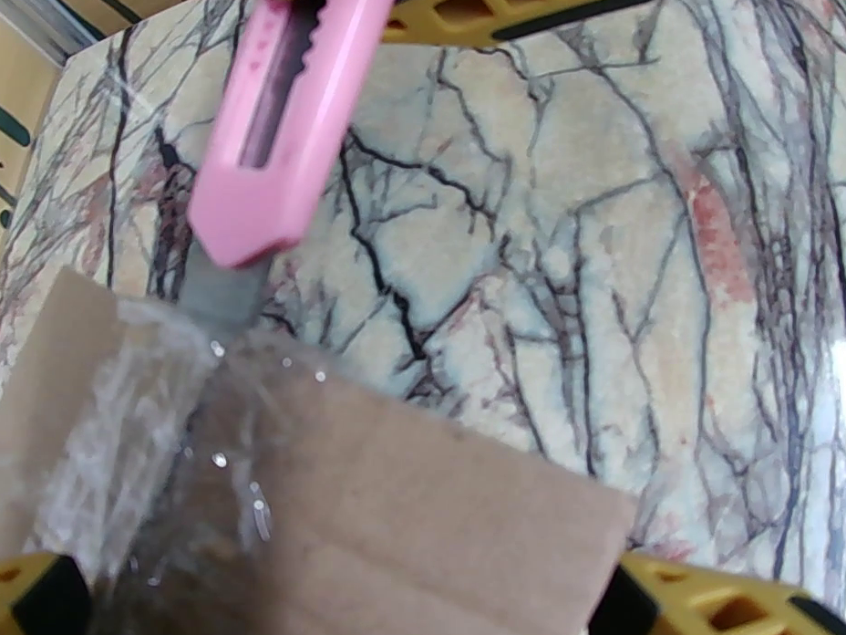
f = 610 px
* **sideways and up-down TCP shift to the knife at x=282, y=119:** 0.2 cm left, then 6.4 cm up.
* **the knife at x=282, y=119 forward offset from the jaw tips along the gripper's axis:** 3.9 cm.
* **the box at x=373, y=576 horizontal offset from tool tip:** 1.1 cm right.
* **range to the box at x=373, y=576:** 8.9 cm.
